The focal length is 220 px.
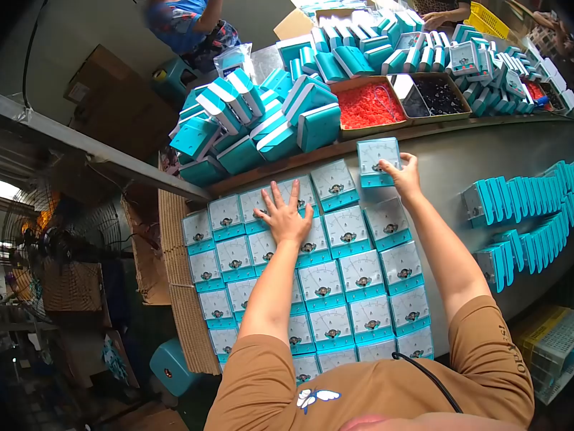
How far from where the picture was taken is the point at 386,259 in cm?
49.6

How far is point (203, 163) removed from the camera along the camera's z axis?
56.3 cm

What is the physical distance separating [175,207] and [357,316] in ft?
2.169

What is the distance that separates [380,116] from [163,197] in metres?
0.762

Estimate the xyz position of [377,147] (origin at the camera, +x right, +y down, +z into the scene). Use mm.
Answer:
(214, -162, 475)

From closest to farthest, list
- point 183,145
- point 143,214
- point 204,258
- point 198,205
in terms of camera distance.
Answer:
point 183,145, point 204,258, point 198,205, point 143,214

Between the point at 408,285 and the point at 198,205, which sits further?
the point at 198,205

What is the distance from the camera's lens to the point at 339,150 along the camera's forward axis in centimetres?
57.8

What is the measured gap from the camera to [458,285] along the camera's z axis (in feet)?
0.870

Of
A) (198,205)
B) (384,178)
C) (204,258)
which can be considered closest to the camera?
(384,178)

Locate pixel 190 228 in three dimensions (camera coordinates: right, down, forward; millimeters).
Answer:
(-297, 37, 631)

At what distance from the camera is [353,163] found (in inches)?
23.17

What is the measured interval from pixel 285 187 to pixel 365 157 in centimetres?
21.9

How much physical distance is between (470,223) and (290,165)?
1.860ft

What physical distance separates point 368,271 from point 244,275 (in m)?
0.322

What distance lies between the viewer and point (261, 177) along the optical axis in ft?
1.968

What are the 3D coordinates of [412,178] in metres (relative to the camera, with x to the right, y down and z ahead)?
(0.265, -0.080, 0.407)

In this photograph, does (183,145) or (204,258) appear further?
(204,258)

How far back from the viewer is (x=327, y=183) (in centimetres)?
56.0

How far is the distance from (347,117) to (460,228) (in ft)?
1.558

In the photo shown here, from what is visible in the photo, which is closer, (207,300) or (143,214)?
(207,300)

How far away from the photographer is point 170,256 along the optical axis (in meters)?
0.668

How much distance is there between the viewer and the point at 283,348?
0.899 feet
